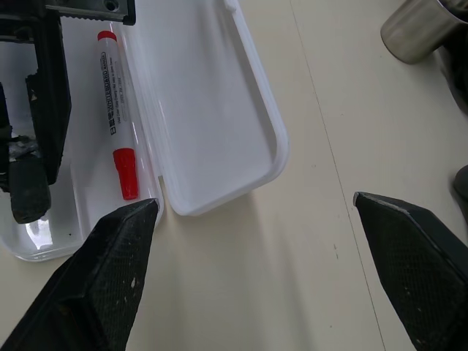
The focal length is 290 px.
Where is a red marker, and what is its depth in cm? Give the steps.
Position in the image: (121, 128)
Edges: (107, 116), (127, 114)
Apparent span = sqrt((127 - 107)**2 + (116 - 114)**2) = 20 px
True span ~ 1.3 cm
Depth = focal length * true span / apparent span = 290 * 1.3 / 20 = 18.9 cm
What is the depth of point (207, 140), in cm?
15.9
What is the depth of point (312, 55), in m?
0.306
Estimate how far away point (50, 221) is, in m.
0.163
